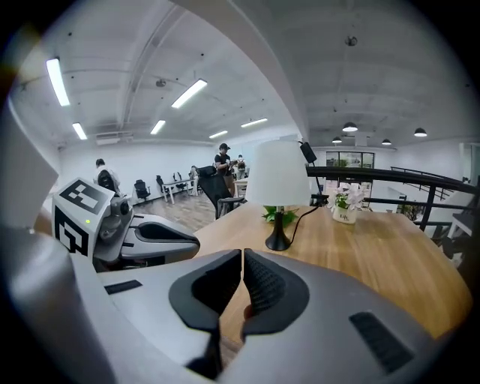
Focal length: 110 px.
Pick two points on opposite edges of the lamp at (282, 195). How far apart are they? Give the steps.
True span: about 18.8 cm
Endpoints: (246, 195), (310, 195)
Span in the image = 310 - 246 = 64 px
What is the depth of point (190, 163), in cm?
635.4
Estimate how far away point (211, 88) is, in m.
2.899
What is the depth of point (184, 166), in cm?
612.5
